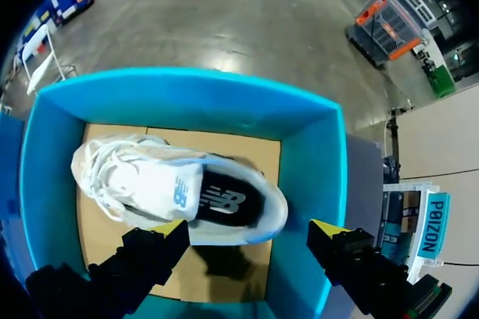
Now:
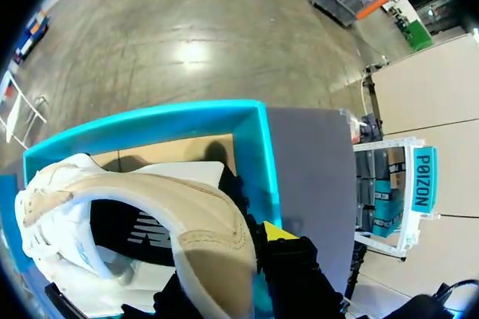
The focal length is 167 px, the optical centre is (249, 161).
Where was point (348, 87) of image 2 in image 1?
[372, 127]
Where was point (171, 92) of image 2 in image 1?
hidden
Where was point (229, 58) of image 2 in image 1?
[265, 78]
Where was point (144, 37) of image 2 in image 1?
[185, 37]
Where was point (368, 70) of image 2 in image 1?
[393, 112]
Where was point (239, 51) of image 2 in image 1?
[276, 72]
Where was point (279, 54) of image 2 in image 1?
[313, 83]
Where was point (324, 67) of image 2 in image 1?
[353, 103]
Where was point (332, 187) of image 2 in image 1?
[360, 218]
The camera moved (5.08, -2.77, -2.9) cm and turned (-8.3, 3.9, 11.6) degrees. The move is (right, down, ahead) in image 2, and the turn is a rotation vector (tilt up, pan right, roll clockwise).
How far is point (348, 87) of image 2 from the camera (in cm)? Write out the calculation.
Same point in image 1: (372, 127)
Lens distortion: too large to triangulate
Estimated depth ≈ 148.5 cm
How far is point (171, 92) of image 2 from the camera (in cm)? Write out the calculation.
Same point in image 1: hidden, so can't triangulate
Estimated depth ≈ 99.2 cm
